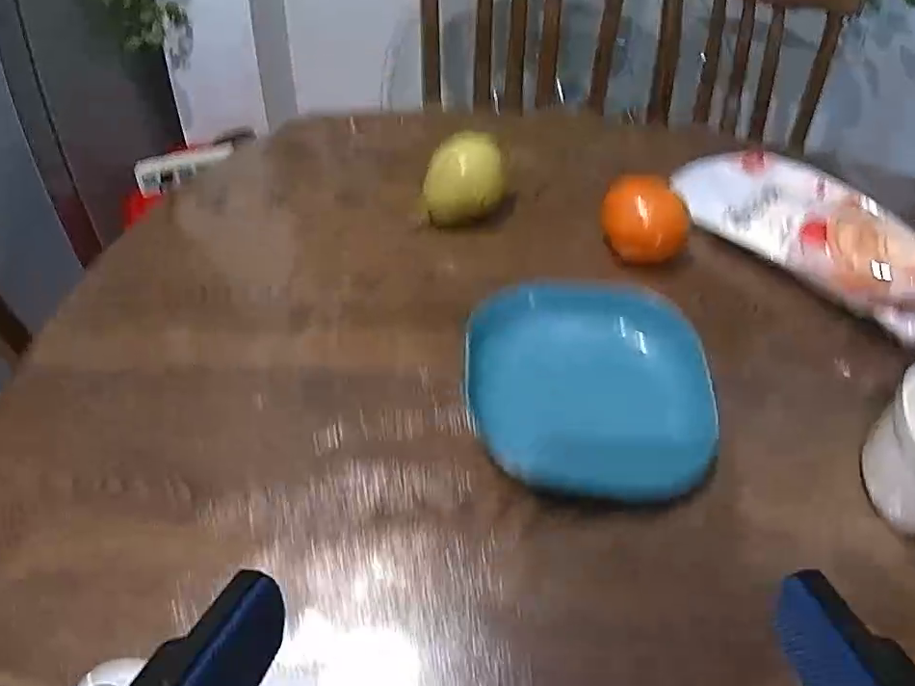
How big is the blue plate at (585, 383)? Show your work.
Physical span ≈ 13.0 cm
Opposite edges: (467, 387), (714, 397)
Span in the image = √((714 - 467)² + (397 - 387)²) = 247 px
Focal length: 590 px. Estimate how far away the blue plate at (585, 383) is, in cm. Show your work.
Depth = focal length × physical span / span in the image = 590 × 13.0 / 247 = 31.1 cm
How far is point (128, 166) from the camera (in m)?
0.97
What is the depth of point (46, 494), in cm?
25.3
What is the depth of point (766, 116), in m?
1.10
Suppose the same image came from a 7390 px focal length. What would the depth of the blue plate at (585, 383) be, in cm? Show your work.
Depth = focal length × physical span / span in the image = 7390 × 13.0 / 247 = 388.9 cm
